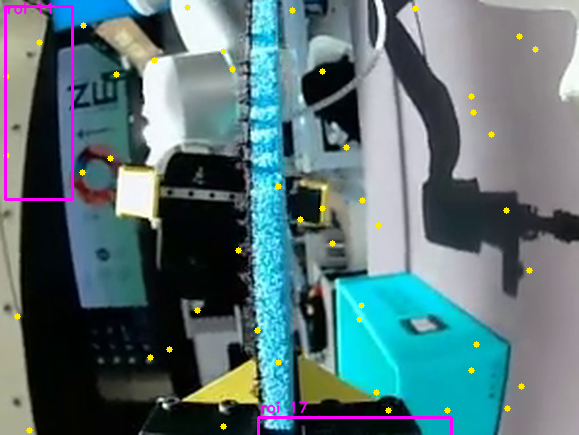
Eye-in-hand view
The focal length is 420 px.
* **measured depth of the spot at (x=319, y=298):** 223.9 cm.
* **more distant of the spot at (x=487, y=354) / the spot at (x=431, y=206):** The spot at (x=431, y=206).
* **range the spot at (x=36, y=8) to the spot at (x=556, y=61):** 678.1 cm.
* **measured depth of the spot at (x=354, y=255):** 259.1 cm.
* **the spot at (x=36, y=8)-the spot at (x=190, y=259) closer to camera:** The spot at (x=190, y=259).
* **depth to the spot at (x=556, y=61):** 29.0 cm.
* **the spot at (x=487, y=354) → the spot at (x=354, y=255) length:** 218.7 cm.
